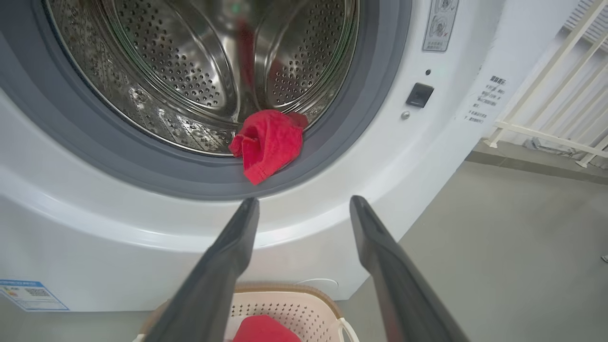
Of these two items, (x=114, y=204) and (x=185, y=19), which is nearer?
(x=114, y=204)

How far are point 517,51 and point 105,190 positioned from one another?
44.4 cm

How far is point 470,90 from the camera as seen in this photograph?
22.4cm

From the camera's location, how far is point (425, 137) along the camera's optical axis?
0.874 ft

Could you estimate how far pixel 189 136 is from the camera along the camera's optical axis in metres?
0.520

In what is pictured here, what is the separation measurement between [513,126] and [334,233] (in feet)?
6.066

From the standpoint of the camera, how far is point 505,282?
0.736 m

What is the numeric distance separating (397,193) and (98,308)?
20.80 inches

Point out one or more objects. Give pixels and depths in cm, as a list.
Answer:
- white railing (546, 133): 163.1 cm
- basket (285, 289): 40.0 cm
- clothes (269, 142): 26.8 cm

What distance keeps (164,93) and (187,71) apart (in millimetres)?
80

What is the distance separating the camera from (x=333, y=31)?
0.495 m

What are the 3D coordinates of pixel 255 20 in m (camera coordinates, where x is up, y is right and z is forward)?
(0.340, -0.102, 0.468)

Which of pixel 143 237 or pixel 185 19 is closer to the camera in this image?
pixel 143 237

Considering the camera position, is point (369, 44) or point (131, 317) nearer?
point (369, 44)

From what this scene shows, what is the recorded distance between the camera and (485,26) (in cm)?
19.2

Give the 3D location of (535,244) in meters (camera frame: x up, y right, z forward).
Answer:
(-0.257, 0.986, 0.947)

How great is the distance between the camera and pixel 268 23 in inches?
18.65

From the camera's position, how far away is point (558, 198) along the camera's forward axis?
4.528ft
